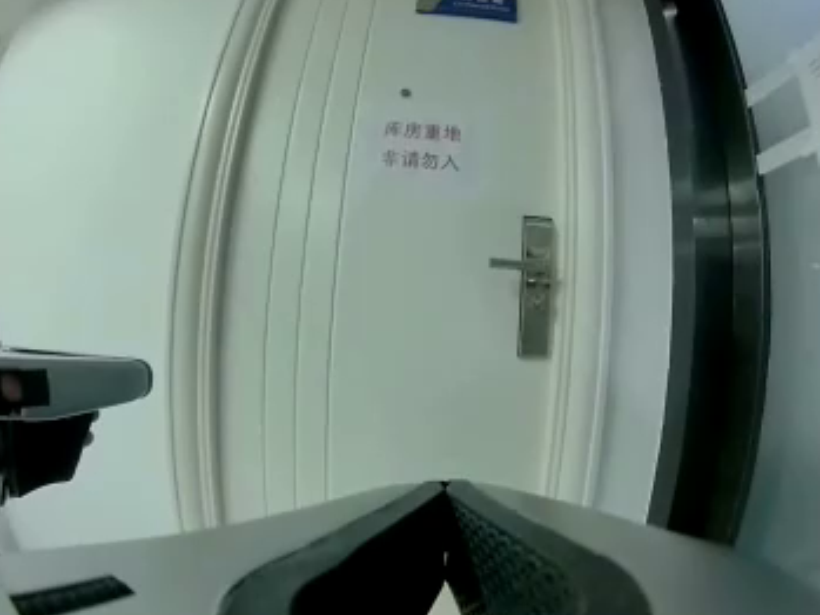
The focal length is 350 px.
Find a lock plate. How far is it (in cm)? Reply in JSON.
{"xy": [532, 287], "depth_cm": 81.1}
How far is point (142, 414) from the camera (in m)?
0.709
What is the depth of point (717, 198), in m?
0.746
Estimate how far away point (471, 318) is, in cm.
81.1
